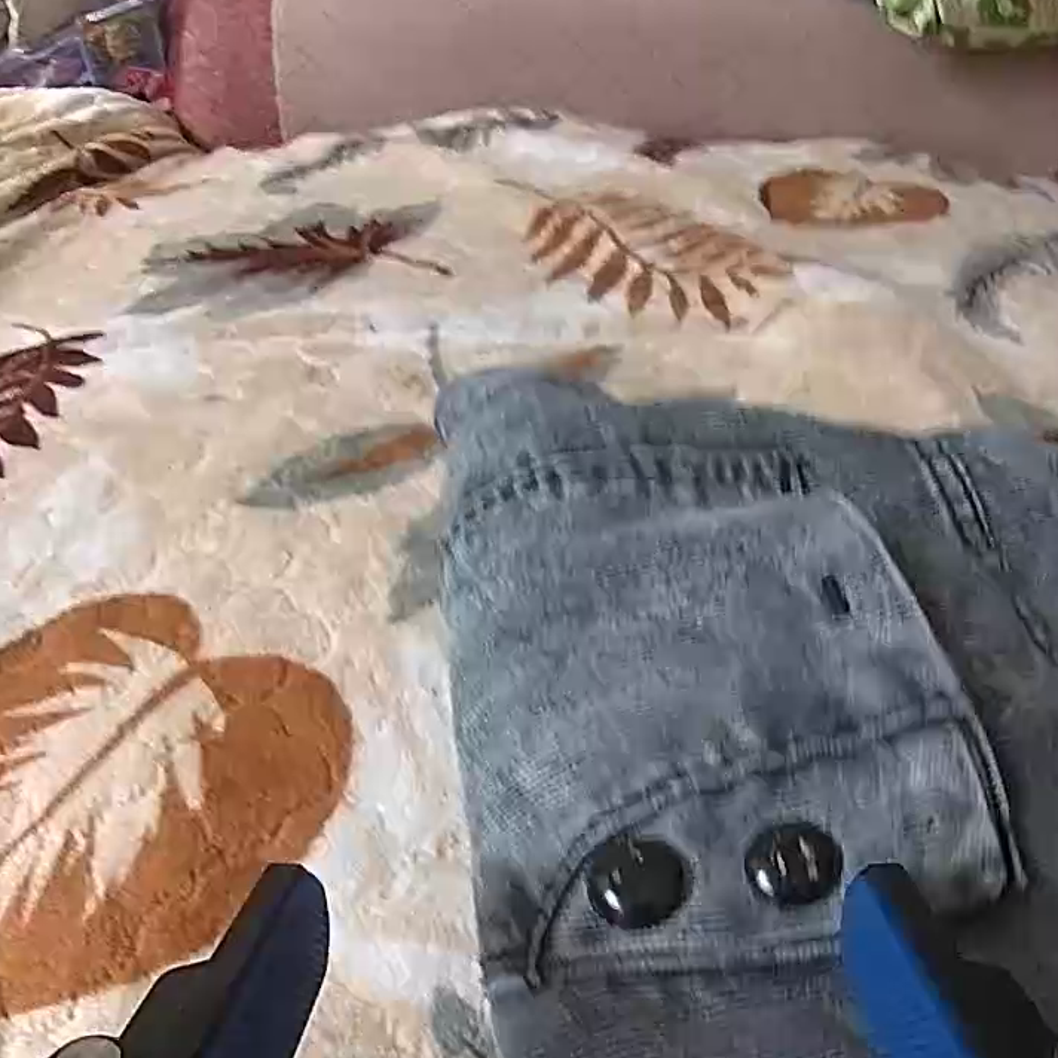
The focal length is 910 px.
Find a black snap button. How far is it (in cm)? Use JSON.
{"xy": [636, 878], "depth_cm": 12.9}
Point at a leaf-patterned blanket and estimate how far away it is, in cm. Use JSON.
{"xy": [0, 596], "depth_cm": 22.2}
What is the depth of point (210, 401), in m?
0.292
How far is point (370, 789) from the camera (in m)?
0.190
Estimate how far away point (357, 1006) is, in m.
0.154
